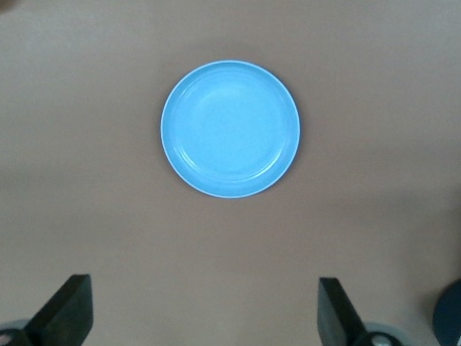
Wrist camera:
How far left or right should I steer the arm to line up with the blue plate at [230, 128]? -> 10 millimetres to the right
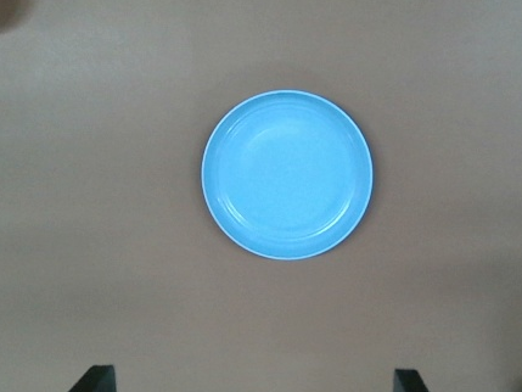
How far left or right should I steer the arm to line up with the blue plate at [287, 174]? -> 12 millimetres to the right
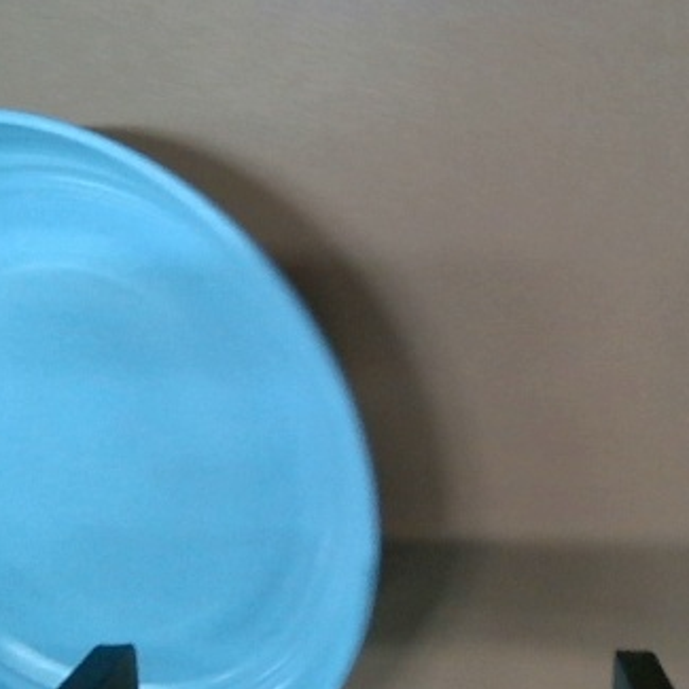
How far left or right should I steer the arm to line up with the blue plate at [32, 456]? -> 110 millimetres to the left
